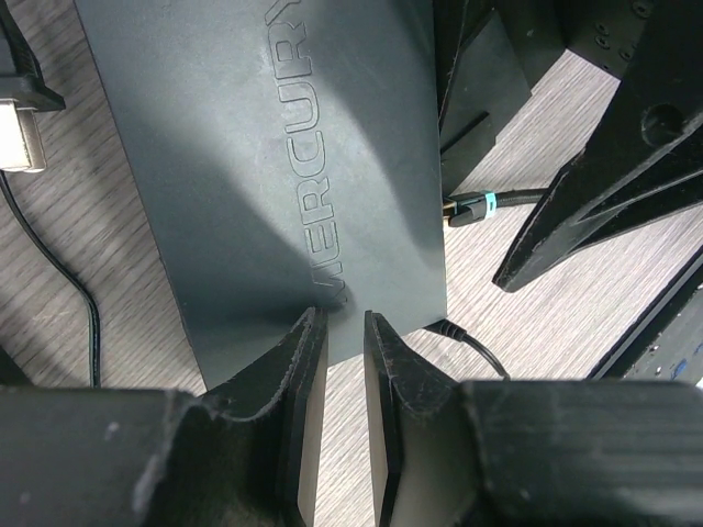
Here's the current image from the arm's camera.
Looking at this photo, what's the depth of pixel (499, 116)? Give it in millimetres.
Around 168 millimetres.
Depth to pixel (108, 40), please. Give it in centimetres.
Estimated at 10.0 centimetres.
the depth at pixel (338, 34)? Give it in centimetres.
I'd say 12.3 centimetres.
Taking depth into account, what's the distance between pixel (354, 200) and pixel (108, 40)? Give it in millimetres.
Roughly 79 millimetres.
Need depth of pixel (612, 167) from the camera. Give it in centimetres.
Roughly 10.5 centimetres.
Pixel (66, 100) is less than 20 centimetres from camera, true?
yes
